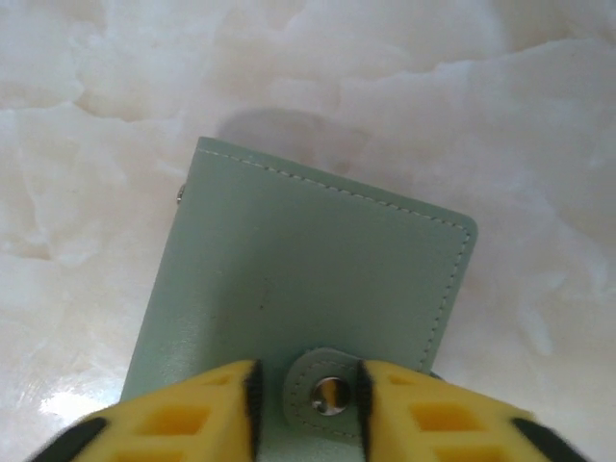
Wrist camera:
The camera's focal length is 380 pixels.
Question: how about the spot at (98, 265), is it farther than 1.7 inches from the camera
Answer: yes

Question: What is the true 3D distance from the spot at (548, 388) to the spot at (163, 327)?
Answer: about 5 inches

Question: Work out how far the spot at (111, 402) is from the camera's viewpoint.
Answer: about 4 inches

